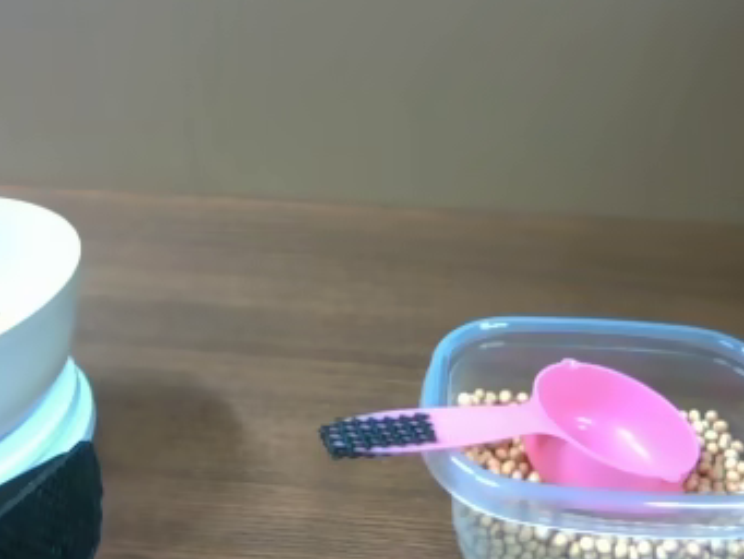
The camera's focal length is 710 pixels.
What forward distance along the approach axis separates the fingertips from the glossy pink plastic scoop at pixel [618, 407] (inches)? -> 7.7 in
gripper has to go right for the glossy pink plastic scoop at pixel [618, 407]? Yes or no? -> yes
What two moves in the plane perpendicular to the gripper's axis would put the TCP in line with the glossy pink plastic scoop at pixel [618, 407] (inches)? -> 3.2 in to the right / 5.5 in down
